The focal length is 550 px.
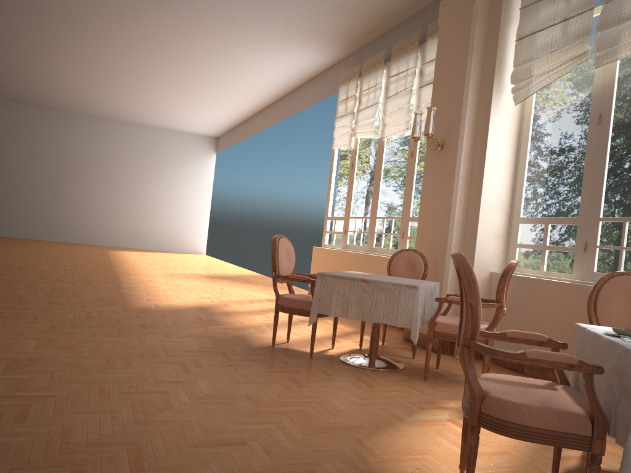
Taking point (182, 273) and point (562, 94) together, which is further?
point (182, 273)

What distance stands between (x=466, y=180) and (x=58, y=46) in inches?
342

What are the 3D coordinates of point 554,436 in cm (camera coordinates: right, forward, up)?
(81, 185, -66)

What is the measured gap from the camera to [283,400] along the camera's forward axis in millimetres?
3085

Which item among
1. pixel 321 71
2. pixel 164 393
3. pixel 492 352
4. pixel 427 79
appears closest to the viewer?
pixel 492 352

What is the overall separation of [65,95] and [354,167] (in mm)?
9919

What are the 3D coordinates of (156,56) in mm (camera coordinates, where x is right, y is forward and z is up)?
(-2982, 10229, 3487)

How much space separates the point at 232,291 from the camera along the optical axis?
8.36 m

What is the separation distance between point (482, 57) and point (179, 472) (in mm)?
4429

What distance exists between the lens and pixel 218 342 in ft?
14.6

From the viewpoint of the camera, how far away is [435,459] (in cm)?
245

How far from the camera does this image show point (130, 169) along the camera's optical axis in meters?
17.5

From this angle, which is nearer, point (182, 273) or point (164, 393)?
point (164, 393)

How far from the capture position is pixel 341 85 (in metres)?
8.82

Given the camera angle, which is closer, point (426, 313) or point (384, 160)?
point (426, 313)

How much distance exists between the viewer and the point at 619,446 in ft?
9.50

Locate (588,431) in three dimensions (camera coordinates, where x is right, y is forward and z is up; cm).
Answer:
(92, 183, -63)

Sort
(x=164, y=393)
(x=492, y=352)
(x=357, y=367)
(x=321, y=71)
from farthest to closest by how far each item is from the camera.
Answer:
(x=321, y=71) → (x=357, y=367) → (x=164, y=393) → (x=492, y=352)

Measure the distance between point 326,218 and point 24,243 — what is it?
944 cm

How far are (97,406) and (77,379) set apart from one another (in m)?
0.49

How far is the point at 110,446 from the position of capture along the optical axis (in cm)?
220

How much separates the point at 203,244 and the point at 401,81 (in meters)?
12.7

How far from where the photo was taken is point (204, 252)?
1854cm
